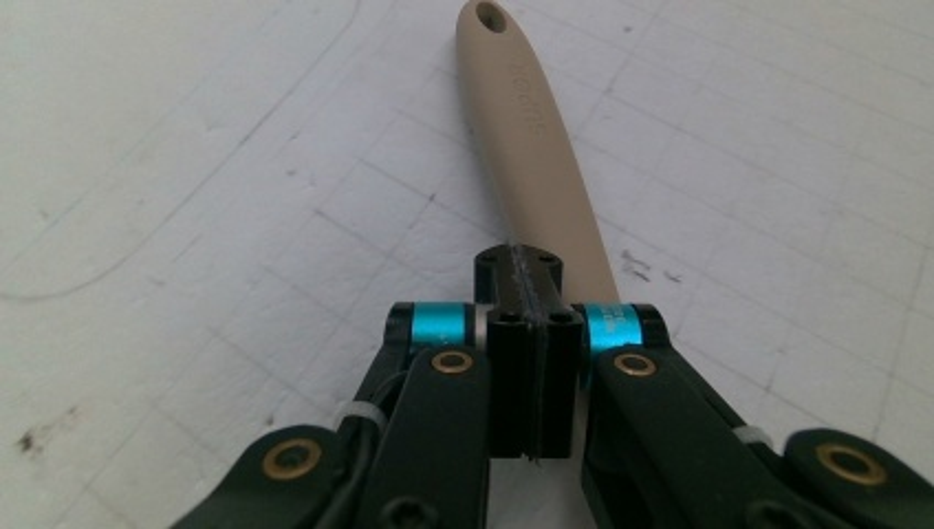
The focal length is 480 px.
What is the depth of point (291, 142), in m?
0.14
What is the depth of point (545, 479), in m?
0.10
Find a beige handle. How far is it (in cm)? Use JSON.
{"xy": [514, 115], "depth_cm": 10.8}
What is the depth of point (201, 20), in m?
0.15
